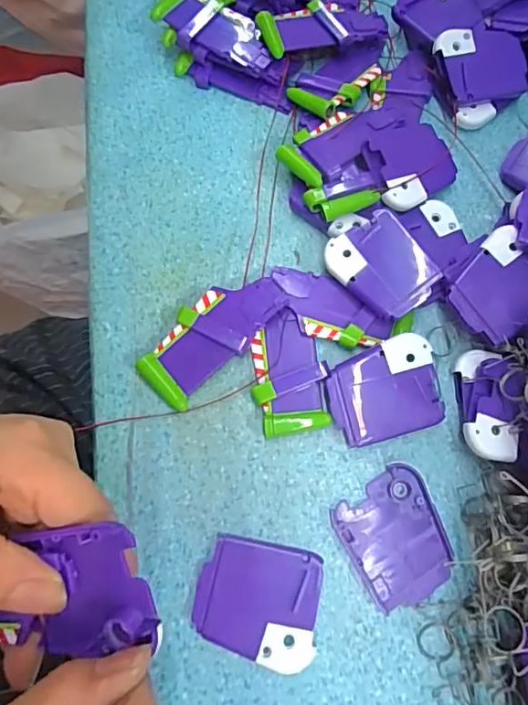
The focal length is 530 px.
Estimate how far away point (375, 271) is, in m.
0.304
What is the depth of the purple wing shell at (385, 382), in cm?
29.7
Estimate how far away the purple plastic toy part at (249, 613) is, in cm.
26.6
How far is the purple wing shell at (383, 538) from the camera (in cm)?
27.9
